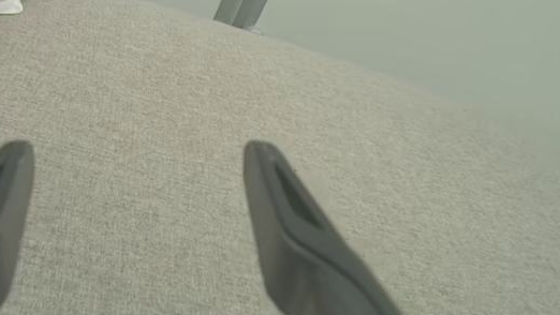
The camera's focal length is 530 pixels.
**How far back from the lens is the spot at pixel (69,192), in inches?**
8.9

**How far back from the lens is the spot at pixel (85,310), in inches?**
7.5

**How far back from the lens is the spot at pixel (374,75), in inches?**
20.4

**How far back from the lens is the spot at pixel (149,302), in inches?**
8.2

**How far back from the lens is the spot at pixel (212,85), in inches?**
13.9

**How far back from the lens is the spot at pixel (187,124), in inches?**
12.0

